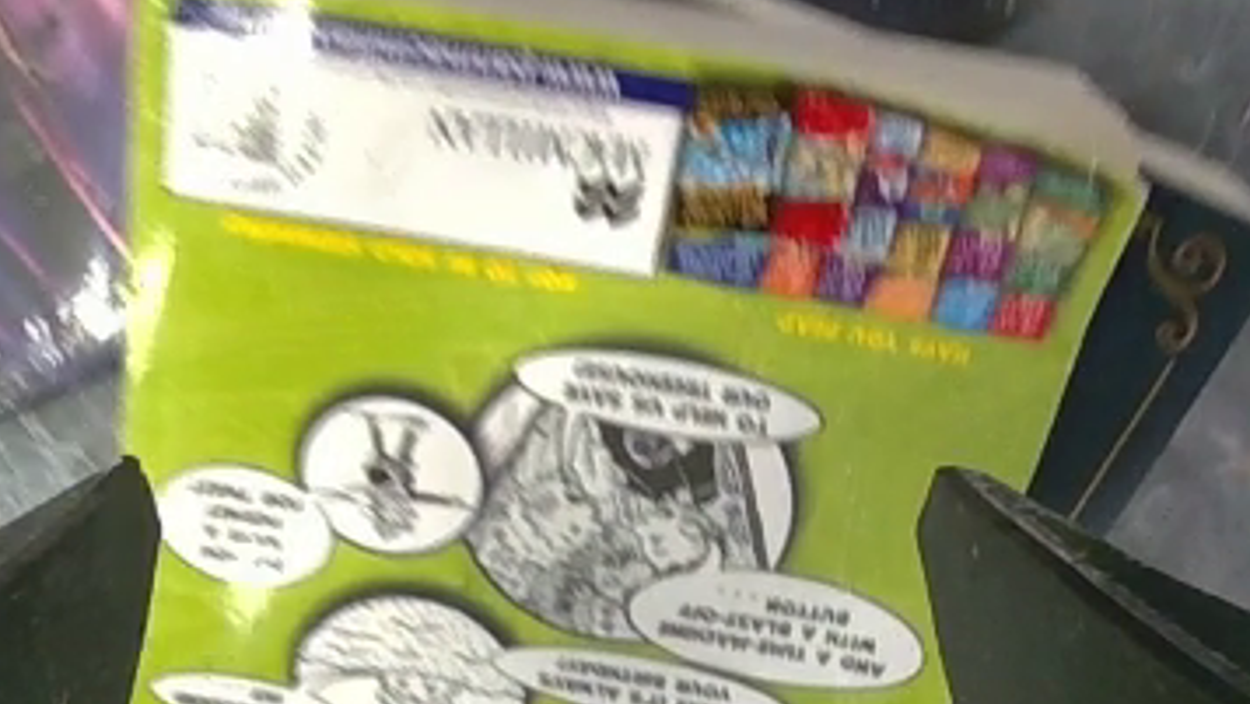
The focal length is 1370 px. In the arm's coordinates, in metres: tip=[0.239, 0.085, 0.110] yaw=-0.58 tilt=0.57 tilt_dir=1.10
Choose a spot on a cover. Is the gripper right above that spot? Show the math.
Cover: pixel (572, 330)
Where the gripper would land: (561, 379)
Gap right in the image: about 0.002 m
Gap up in the image: about 0.008 m
Image right, in the arm's axes = (cos(yaw), sin(yaw)) = (cos(-0.58), sin(-0.58)) = (0.836, -0.548)
Image up, in the arm's axes = (-sin(yaw), cos(yaw)) = (0.548, 0.836)
Move = gap right * image right + gap up * image up = 0.002 * (0.836, -0.548) + 0.008 * (0.548, 0.836) = (0.006, 0.006) m
New position = tip + move = (0.239, 0.085) + (0.006, 0.006) = (0.245, 0.091) m
Distance to move = sqrt(0.006^2 + 0.006^2) = 0.008 m
Lined up (within 0.02 m)? 0.008 < 0.02, so yes
